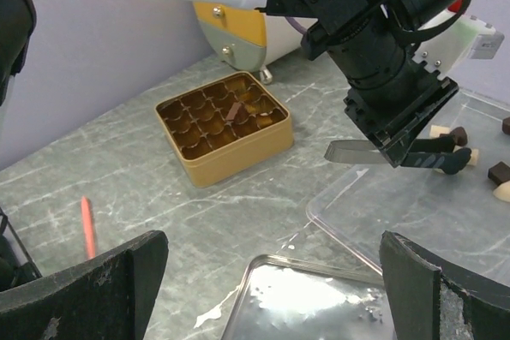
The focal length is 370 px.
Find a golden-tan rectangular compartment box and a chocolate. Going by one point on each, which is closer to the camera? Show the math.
Golden-tan rectangular compartment box: pixel (218, 146), depth ~ 57.2 cm
Chocolate: pixel (501, 173), depth ~ 50.5 cm
Depths: 50.5 < 57.2
Closer to the camera: chocolate
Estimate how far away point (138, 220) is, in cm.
54.5
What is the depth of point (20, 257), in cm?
52.5
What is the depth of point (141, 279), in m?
0.12
